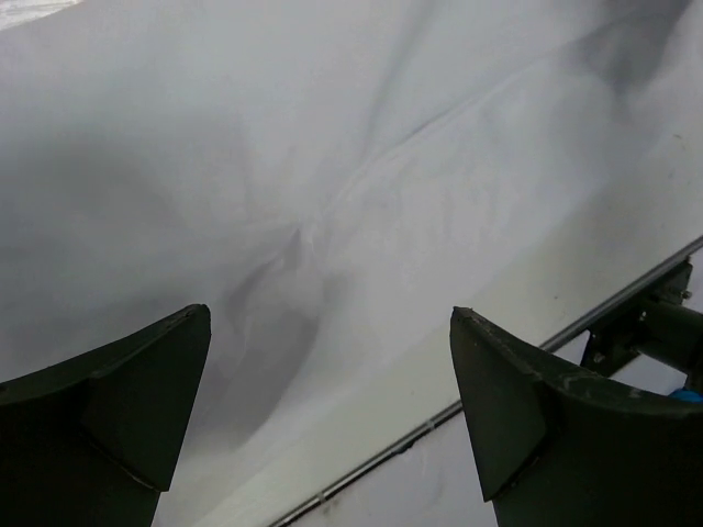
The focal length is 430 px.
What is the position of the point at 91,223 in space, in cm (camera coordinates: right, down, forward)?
(-9.0, -1.6, 15.4)

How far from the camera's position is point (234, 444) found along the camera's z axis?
0.225 meters

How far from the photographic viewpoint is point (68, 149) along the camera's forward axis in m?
0.143

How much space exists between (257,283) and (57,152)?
0.304 feet

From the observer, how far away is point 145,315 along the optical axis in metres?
0.176

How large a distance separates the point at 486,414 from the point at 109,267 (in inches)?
5.54

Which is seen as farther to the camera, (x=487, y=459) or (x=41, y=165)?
(x=41, y=165)

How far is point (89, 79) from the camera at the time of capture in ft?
0.456

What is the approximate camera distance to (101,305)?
0.165 meters

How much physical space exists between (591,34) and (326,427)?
0.966ft

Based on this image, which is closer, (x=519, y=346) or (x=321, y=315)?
(x=519, y=346)

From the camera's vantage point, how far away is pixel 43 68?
0.132 m

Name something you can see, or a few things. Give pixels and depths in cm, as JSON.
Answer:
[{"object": "metal strip", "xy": [438, 419], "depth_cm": 32.6}]

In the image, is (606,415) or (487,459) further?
(487,459)

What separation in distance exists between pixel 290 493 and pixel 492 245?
204mm

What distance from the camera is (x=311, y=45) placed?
17.5cm

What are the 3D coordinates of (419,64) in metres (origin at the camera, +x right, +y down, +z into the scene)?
(0.036, -0.098, 0.206)

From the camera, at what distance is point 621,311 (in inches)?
16.96
